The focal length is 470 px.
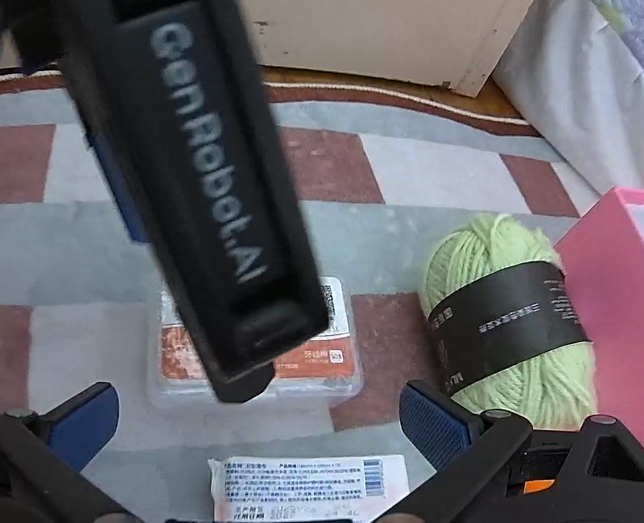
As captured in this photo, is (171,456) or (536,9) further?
(536,9)

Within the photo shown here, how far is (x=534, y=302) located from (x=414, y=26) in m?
0.259

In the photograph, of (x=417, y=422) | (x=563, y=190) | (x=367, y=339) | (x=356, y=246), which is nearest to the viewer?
(x=417, y=422)

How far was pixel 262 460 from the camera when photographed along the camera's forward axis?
178 mm

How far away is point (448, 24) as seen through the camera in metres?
0.358

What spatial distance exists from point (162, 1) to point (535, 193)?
38.5 cm

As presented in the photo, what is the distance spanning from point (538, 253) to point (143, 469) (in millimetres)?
208

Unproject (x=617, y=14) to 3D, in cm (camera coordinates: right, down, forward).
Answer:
(28.0, -22.5, 33.6)

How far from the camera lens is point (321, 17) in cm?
32.9

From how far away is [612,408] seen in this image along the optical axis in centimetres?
19.8

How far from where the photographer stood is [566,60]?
38.9 centimetres

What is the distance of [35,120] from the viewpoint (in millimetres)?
263

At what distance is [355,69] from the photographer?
1.248ft

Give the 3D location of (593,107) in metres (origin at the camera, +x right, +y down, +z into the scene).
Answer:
(0.259, -0.144, 0.382)

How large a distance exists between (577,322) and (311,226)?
0.516ft

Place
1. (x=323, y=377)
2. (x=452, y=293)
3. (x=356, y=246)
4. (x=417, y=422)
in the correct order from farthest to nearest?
(x=356, y=246) > (x=452, y=293) > (x=323, y=377) > (x=417, y=422)

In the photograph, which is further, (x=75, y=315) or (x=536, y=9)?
(x=536, y=9)

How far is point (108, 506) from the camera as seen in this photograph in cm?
5.6

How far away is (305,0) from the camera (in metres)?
0.314

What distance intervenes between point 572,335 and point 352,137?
0.208 meters

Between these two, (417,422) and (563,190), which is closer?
(417,422)

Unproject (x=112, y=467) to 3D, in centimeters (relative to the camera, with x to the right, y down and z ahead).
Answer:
(-8.7, 8.8, 17.5)

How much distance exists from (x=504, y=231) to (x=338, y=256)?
0.096 metres
